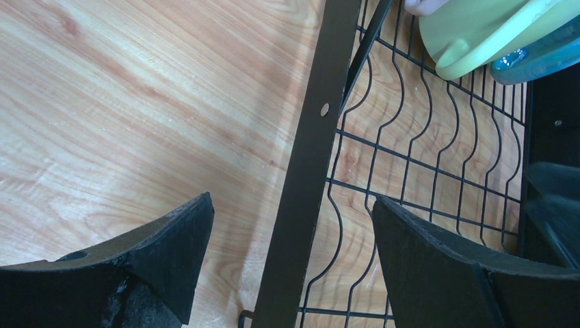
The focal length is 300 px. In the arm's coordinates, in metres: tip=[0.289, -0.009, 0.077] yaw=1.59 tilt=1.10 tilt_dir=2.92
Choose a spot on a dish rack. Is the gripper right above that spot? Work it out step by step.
Dish rack: pixel (429, 143)
Where the gripper would land: (251, 204)
Error right in the image: about 0.183 m
Error up in the image: about 0.063 m
Image right, in the arm's axes = (cos(yaw), sin(yaw)) = (cos(1.59), sin(1.59)) = (-0.019, 1.000)
Image up, in the arm's axes = (-sin(yaw), cos(yaw)) = (-1.000, -0.019)
Move = error right * image right + error up * image up = 0.183 * (-0.019, 1.000) + 0.063 * (-1.000, -0.019) = (-0.066, 0.182) m
Goal = tip + move = (0.289, -0.009) + (-0.066, 0.182) = (0.223, 0.173) m
Distance to move = sqrt((-0.066)^2 + 0.182^2) = 0.194 m
Lined up (within 0.02 m)? 0.194 >= 0.02, so no
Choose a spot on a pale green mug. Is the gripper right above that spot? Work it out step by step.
Pale green mug: pixel (474, 31)
Where the gripper would land: (251, 204)
Error right in the image: about 0.141 m
Error up in the image: about 0.128 m
Image right, in the arm's axes = (cos(yaw), sin(yaw)) = (cos(1.59), sin(1.59)) = (-0.019, 1.000)
Image up, in the arm's axes = (-sin(yaw), cos(yaw)) = (-1.000, -0.019)
Move = error right * image right + error up * image up = 0.141 * (-0.019, 1.000) + 0.128 * (-1.000, -0.019) = (-0.131, 0.139) m
Goal = tip + move = (0.289, -0.009) + (-0.131, 0.139) = (0.158, 0.130) m
Distance to move = sqrt((-0.131)^2 + 0.139^2) = 0.191 m
Lined up (within 0.02 m)? 0.191 >= 0.02, so no
